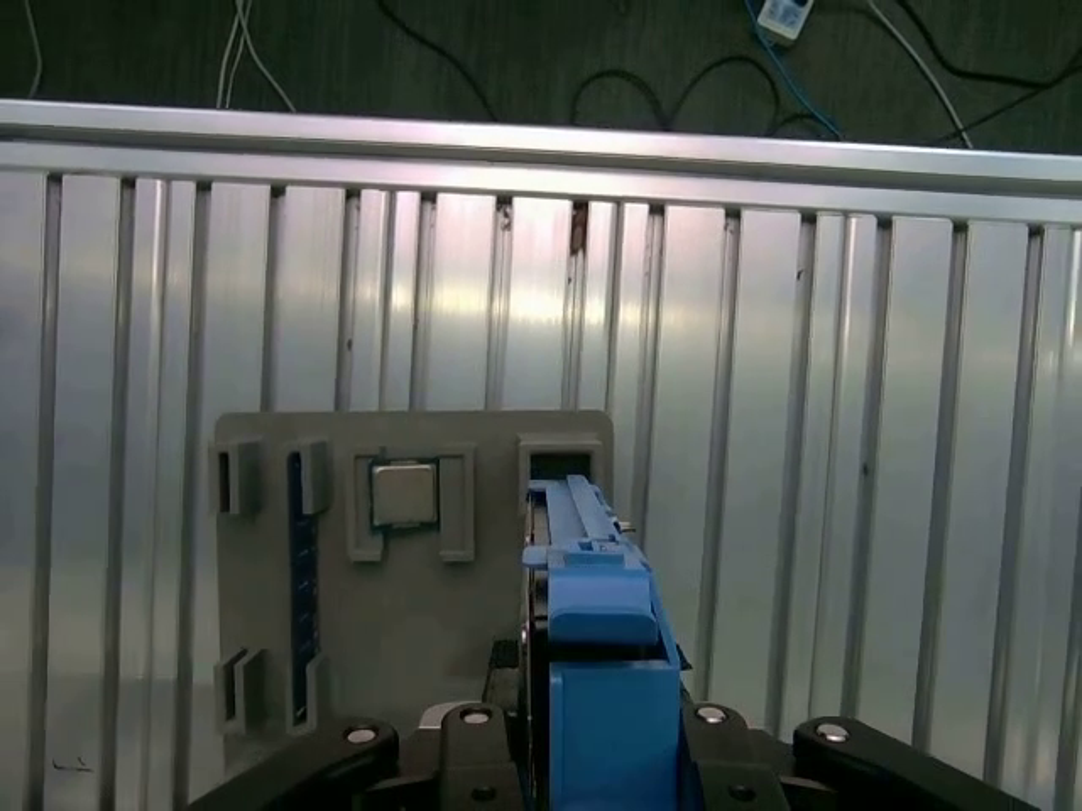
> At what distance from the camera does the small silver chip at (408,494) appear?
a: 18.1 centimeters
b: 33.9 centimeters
b: 33.9 centimeters
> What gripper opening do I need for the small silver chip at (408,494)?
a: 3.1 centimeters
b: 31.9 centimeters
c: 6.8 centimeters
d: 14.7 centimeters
a: 3.1 centimeters
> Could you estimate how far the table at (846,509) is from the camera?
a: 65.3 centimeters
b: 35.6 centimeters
b: 35.6 centimeters
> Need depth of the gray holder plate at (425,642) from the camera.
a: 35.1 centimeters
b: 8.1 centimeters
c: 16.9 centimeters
a: 35.1 centimeters
